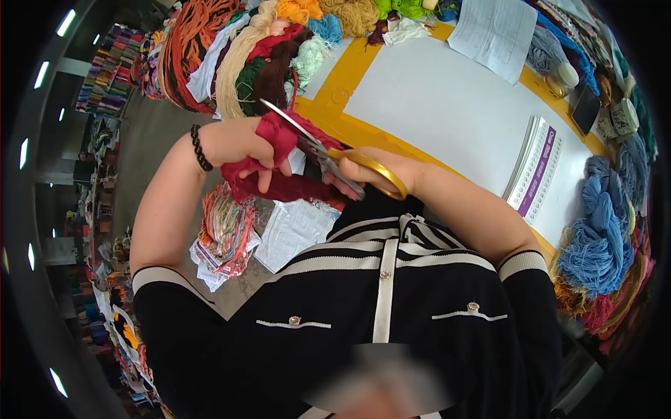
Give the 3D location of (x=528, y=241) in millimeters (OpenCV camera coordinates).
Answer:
(269, 41, 202)

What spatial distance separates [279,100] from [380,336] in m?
0.532

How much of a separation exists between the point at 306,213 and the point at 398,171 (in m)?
0.968

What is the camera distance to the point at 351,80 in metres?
0.453

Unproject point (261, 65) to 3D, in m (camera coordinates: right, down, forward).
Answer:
(-0.183, -0.379, 0.451)

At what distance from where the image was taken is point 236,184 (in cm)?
27.8

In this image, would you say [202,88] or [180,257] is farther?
[202,88]

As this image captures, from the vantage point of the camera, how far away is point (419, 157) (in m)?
0.405

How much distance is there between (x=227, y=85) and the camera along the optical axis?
47.6 centimetres

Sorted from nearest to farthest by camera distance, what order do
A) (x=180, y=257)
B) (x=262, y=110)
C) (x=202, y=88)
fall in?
(x=180, y=257)
(x=262, y=110)
(x=202, y=88)

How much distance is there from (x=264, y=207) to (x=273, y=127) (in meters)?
1.122

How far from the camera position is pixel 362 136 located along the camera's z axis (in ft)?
1.439

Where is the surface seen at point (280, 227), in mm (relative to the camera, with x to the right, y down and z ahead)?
(-306, 96, 1255)

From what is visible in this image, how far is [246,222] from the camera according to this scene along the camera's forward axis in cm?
129.6

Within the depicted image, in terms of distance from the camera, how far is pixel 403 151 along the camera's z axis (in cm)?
41.5

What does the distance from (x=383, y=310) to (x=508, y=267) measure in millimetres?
178

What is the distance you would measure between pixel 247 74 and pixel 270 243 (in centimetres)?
100.0

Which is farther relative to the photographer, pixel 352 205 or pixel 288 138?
pixel 352 205

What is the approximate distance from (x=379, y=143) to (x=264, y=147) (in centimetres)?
26.4

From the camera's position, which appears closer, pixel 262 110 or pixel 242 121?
pixel 242 121

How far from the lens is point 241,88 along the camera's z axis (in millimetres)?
477

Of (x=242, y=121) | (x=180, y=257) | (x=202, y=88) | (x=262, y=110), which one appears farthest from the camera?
(x=202, y=88)

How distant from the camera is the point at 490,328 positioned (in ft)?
0.452
